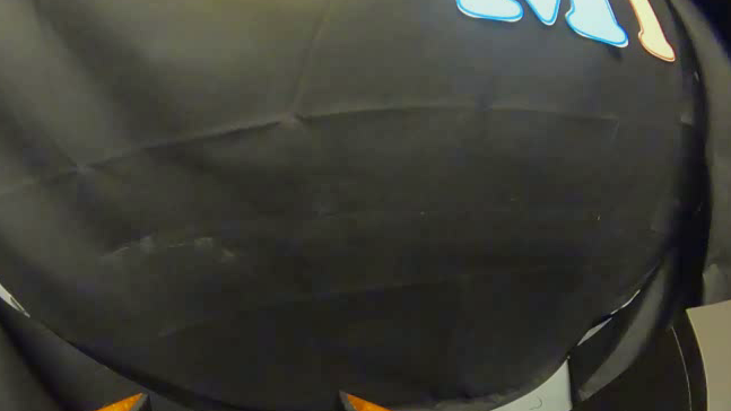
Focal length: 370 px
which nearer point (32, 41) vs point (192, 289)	point (32, 41)
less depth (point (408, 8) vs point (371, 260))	point (408, 8)
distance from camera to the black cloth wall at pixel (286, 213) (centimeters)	58.6
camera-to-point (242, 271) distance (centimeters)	60.9
